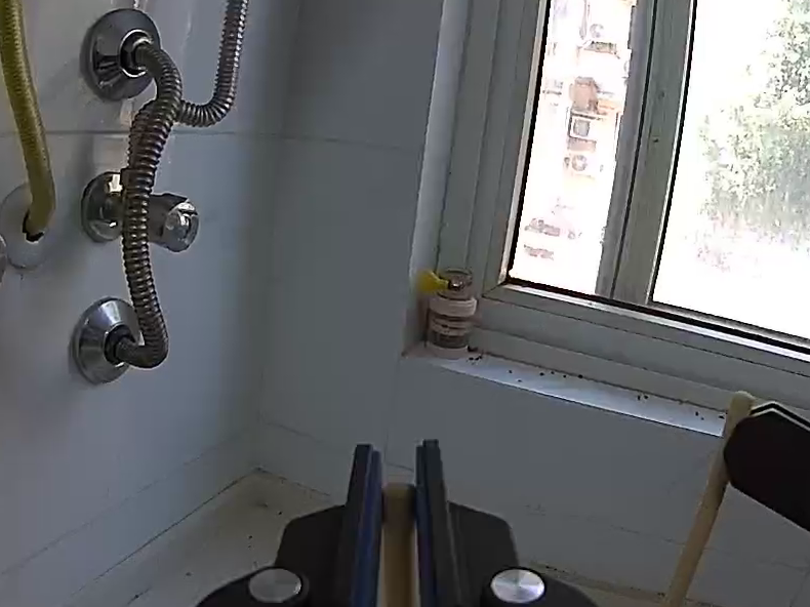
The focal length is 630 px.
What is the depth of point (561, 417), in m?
0.540
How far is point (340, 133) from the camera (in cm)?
56.1
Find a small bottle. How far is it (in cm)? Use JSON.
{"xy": [451, 309], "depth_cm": 58.1}
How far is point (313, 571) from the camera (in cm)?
8.6
